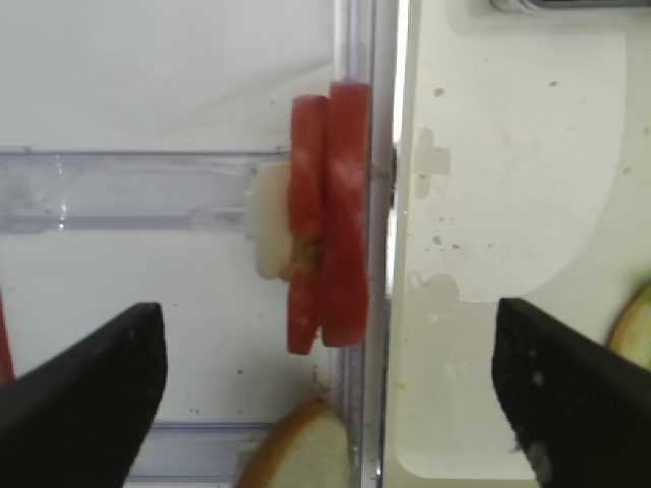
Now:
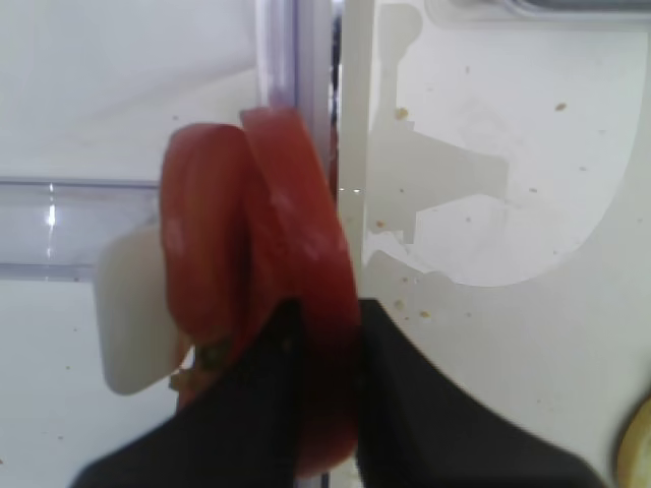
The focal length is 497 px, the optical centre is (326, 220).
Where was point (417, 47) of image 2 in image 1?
[449, 44]
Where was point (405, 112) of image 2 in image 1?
[442, 91]
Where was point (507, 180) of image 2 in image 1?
[516, 139]
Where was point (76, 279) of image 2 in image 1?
[193, 227]
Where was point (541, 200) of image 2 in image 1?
[542, 154]
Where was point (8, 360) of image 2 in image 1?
[133, 298]
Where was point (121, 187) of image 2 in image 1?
[230, 155]
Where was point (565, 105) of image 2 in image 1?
[559, 83]
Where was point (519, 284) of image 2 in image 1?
[529, 219]
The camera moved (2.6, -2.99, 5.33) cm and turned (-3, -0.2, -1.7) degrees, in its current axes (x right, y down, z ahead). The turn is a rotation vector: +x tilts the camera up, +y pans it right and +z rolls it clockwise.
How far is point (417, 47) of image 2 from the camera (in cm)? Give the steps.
In image 1: (449, 44)
Lens distortion: small
Without the rotation = (449, 44) rotated by (3, 0.2, 1.7) degrees = (459, 18)
Disparity in x = 459 − 417 = 42 px
Pixels from centre = 459 − 326 = 133 px
Depth = (focal length × move right − pixels from centre × move ahead) / disparity = (497 × 2.6 − 133 × 5.33) / 42 = (1292.2 − 708.89) / 42 = 583.31 / 42 = 13.9 cm
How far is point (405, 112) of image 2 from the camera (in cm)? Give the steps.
In image 1: (442, 91)
Lens distortion: small
Without the rotation = (442, 91) rotated by (3, 0.2, 1.7) degrees = (450, 66)
Disparity in y = 66 − 112 = -46 px
Pixels from centre = 66 − 220 = -154 px
Depth = (focal length × move down − pixels from centre × move ahead) / disparity = (497 × (-2.99) − (-154) × 5.33) / (-46) = (-1486.03 − (-820.82)) / (-46) = -665.21 / (-46) = 14.5 cm
